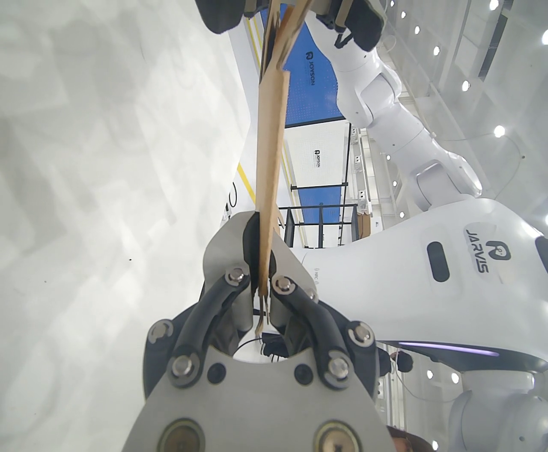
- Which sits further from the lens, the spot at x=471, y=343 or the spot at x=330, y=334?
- That would be the spot at x=471, y=343.
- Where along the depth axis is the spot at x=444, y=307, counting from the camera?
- Its depth is about 294 mm.
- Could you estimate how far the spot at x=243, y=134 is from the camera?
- About 586 mm.
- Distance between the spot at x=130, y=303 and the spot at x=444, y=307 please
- ~435 mm
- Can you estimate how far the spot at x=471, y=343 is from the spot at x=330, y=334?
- I get 364 mm.
